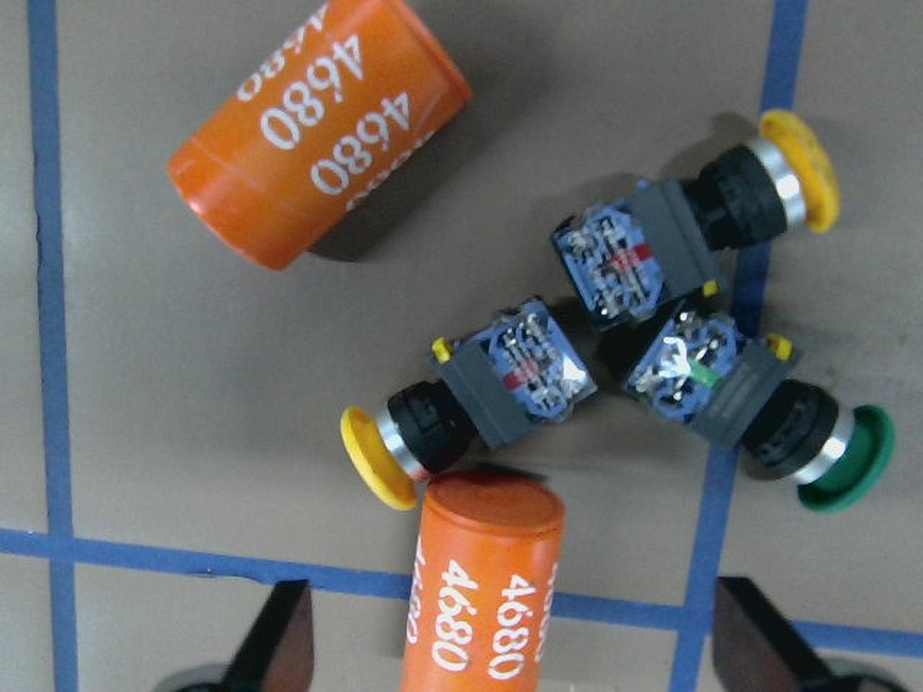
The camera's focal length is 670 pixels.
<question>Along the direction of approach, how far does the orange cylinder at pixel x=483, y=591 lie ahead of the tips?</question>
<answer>3.5 centimetres</answer>
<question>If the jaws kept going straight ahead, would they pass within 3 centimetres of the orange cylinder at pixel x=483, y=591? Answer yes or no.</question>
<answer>yes</answer>
